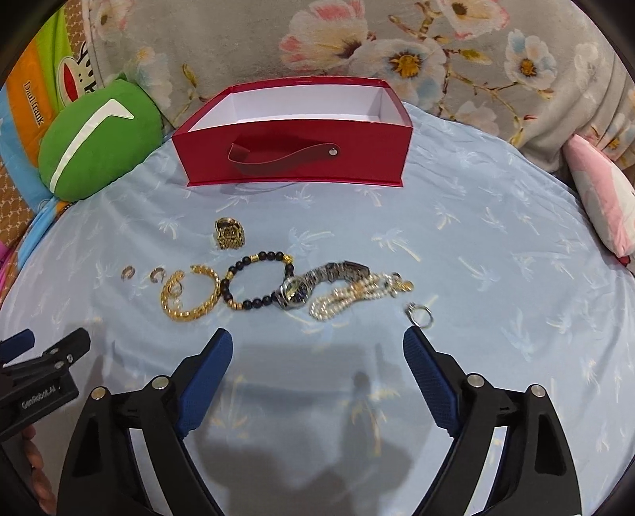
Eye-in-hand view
The spot at pixel [125, 382] appears at a camera distance of 138 millimeters.
The spot at pixel [316, 461] is at a depth of 116 millimeters.
The distance from the spot at pixel [175, 154] to the spot at pixel [210, 444] is 487 millimeters.
In the depth comparison of the spot at pixel [380, 212] and the spot at pixel [333, 83], the closer one is the spot at pixel [380, 212].
Relative to the camera, the spot at pixel [210, 444] sits at a depth of 118 millimeters.
Measured point to point, the spot at pixel [316, 461] and the spot at pixel [125, 382] are 161 millimeters apart.
From the spot at pixel [380, 212] to the spot at pixel [333, 83] it is 329 millimeters.
As for the spot at pixel [175, 154] and the spot at pixel [149, 333], the farther away is the spot at pixel [175, 154].
